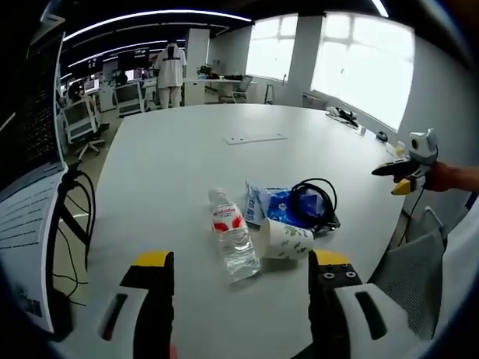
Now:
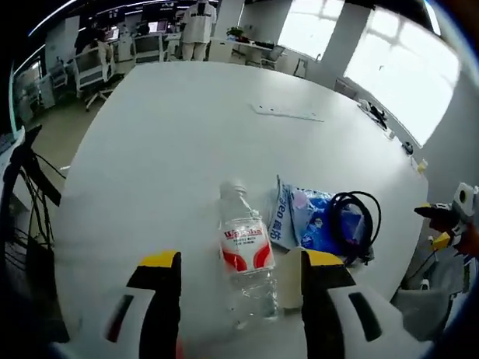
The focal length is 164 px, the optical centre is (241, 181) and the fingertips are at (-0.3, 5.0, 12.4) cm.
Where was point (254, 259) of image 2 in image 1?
[232, 224]
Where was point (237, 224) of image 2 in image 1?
[219, 208]
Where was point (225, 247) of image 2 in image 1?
[214, 222]
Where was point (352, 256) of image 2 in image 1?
[318, 226]
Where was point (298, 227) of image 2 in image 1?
[266, 211]
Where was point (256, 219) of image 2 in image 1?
[231, 204]
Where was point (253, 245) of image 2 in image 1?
[230, 217]
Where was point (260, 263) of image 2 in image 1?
[236, 225]
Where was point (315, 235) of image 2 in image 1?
[281, 215]
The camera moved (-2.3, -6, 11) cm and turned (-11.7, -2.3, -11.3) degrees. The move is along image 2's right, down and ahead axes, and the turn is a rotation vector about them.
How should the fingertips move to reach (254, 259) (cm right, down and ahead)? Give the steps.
In image 1: (232, 224)
Lens distortion: small
With the camera's turn undone = (232, 224) rotated by (11.7, 2.3, 11.3) degrees = (234, 188)
Shift in y = 188 - 259 = -71 px
Pixels from centre = 188 - 181 = 7 px
Depth = (focal length * move down - pixels from centre * move ahead) / shift = (164 * (-6) - 7 * 11) / (-71) = (-984 - 77) / (-71) = -1061 / (-71) = 14.9 cm
Right of the camera: about 1.2 cm
Down from the camera: about 7.8 cm
Offset = (right, down, depth) - fingertips = (1.2, 7.8, 14.9) - (-0.3, 5.0, 12.4) = (1.5, 2.8, 2.5) cm
If I closed now, would that point be between the fingertips? no
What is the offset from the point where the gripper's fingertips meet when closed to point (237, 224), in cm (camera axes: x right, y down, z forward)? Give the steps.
In image 1: (219, 208)
Lens distortion: small
With the camera's turn undone = (219, 208) rotated by (11.7, 2.3, 11.3) degrees = (224, 170)
Shift in y = 170 - 224 = -54 px
Pixels from centre = 170 - 181 = -11 px
Depth = (focal length * move down - pixels from centre * move ahead) / shift = (164 * (-6) - (-11) * 11) / (-54) = (-984 - (-121)) / (-54) = -863 / (-54) = 16.0 cm
Right of the camera = (x - centre x) * depth / focal length = (237 - 241) * 16.0 / 164 = -0.4 cm
Down from the camera = (y - centre y) * depth / focal length = (224 - 181) * 16.0 / 164 = 4.2 cm
Offset = (right, down, depth) - fingertips = (-0.4, 4.2, 16.0) - (-0.3, 5.0, 12.4) = (-0.1, -0.8, 3.6) cm
If I closed now, would that point be between the fingertips? no
